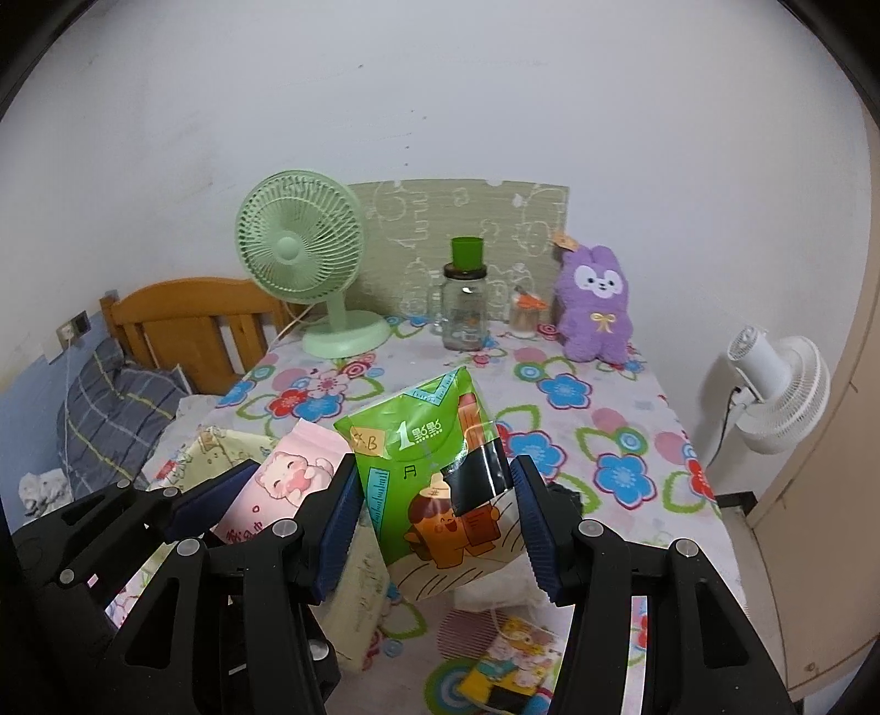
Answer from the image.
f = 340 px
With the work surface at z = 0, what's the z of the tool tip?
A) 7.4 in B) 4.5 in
A
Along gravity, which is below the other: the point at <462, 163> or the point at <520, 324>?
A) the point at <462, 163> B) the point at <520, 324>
B
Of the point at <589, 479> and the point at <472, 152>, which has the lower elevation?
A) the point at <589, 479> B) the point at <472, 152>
A
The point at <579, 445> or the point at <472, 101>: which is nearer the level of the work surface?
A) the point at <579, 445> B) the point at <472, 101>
A
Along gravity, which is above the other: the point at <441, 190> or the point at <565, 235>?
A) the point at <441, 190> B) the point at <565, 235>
A
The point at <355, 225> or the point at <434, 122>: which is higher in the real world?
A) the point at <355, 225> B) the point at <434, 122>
B
